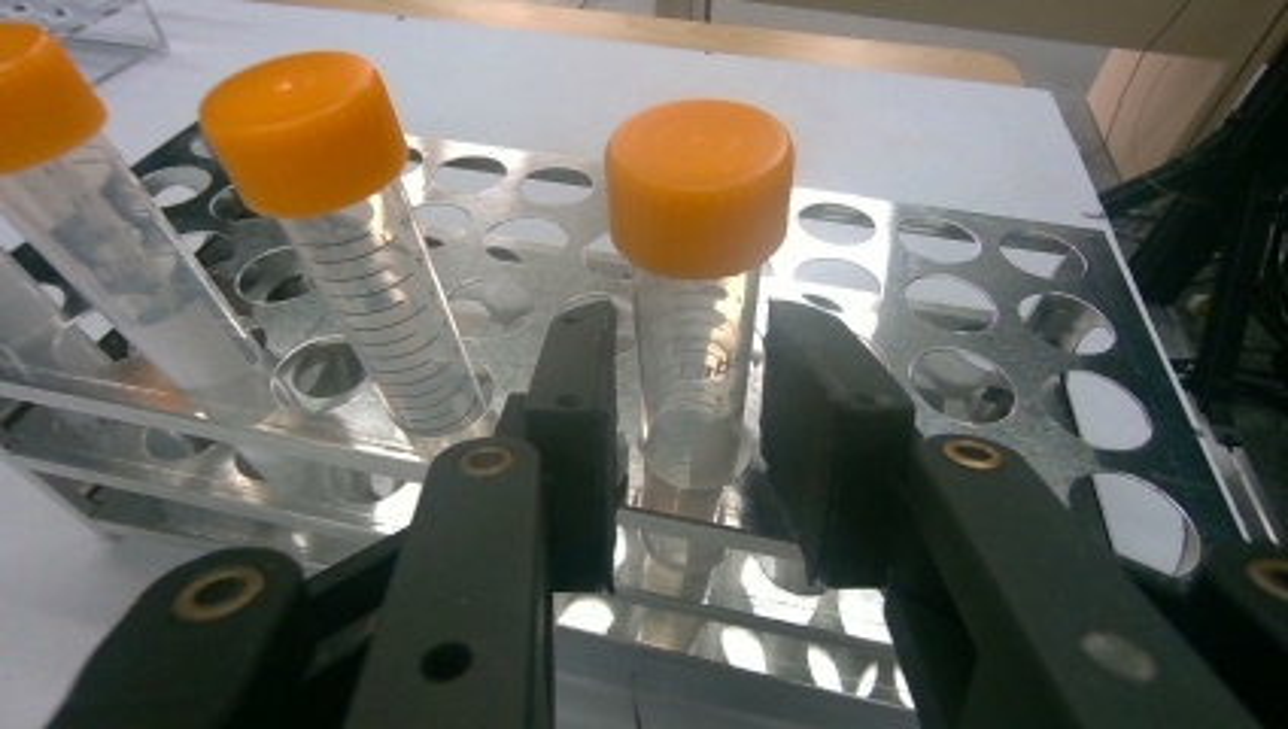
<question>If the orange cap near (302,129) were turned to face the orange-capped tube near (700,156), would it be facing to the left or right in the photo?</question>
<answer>Right.</answer>
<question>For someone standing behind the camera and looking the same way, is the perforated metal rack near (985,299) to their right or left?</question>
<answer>Right.</answer>
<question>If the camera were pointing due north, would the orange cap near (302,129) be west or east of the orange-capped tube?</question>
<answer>West.</answer>
